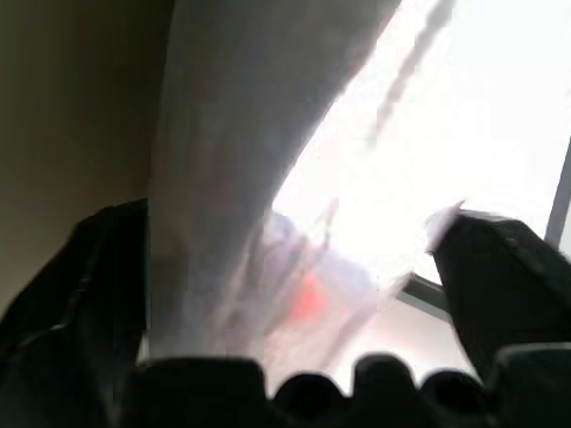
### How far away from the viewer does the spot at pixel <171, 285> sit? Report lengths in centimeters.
The camera is 7.4 centimeters from the spot at pixel <171, 285>.

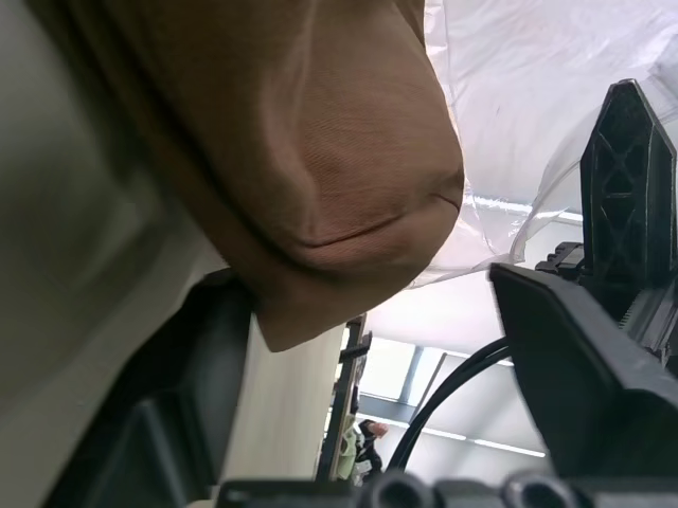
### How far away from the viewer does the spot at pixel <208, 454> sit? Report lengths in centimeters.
The camera is 7.1 centimeters from the spot at pixel <208, 454>.

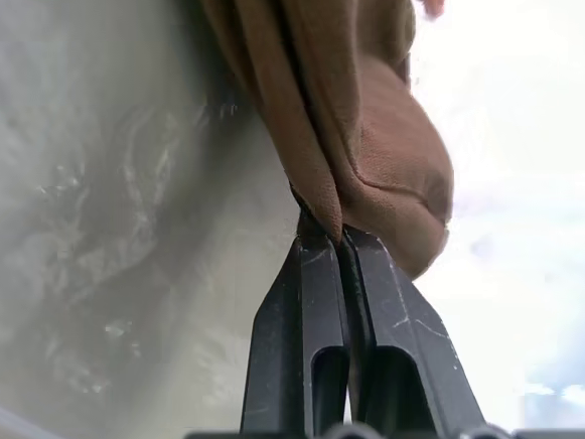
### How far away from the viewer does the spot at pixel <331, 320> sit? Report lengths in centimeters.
The camera is 6.4 centimeters from the spot at pixel <331, 320>.

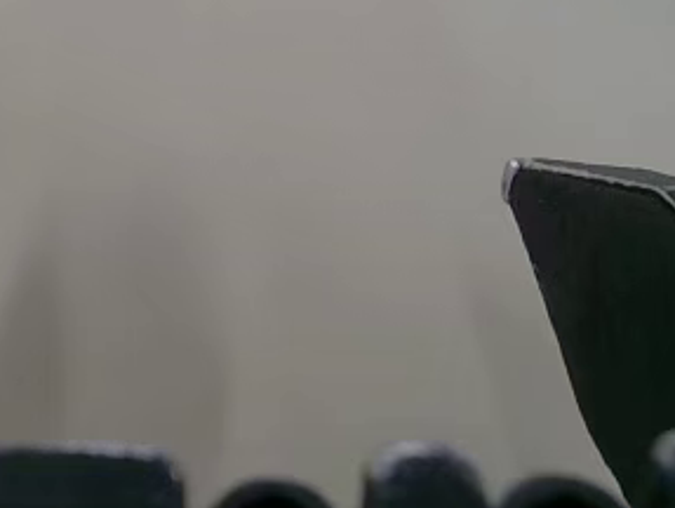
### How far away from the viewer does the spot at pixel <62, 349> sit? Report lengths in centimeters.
The camera is 11.8 centimeters from the spot at pixel <62, 349>.

